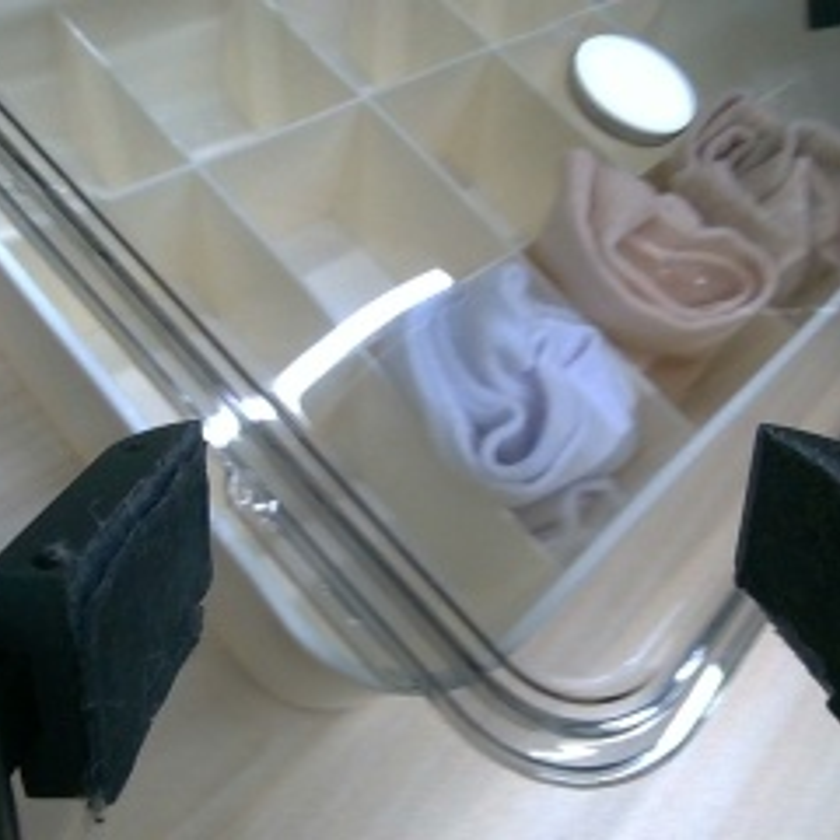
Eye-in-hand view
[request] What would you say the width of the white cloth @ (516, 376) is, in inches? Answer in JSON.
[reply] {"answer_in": 2.1}
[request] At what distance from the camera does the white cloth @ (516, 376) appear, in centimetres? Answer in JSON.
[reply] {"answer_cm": 15.6}
